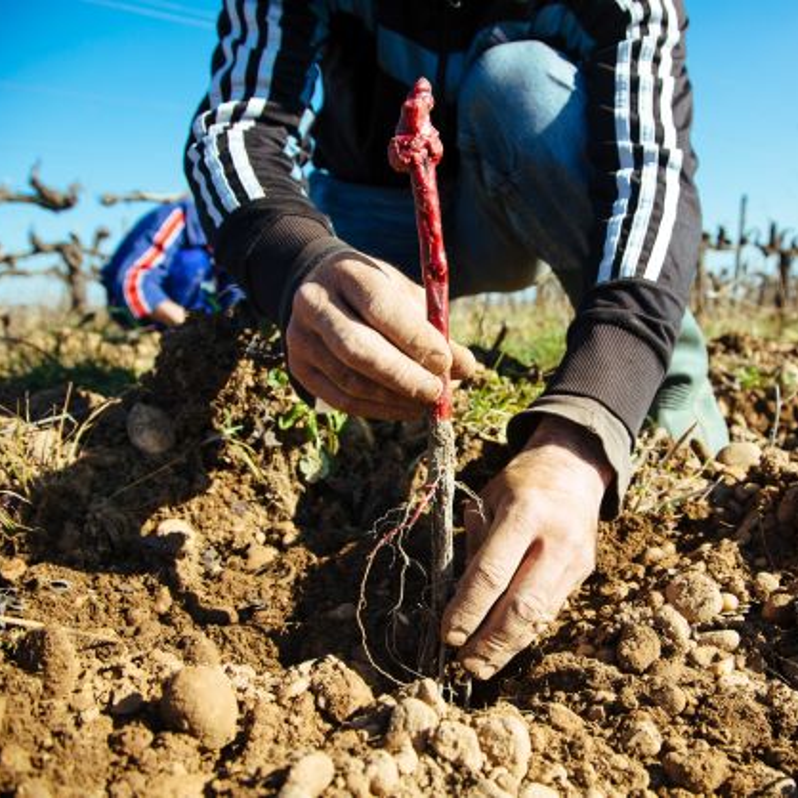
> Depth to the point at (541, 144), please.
Approx. 1046 millimetres.
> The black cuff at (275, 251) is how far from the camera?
Approx. 833 millimetres.
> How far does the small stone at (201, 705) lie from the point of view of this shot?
Approx. 626 millimetres.
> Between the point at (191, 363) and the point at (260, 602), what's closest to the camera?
The point at (260, 602).
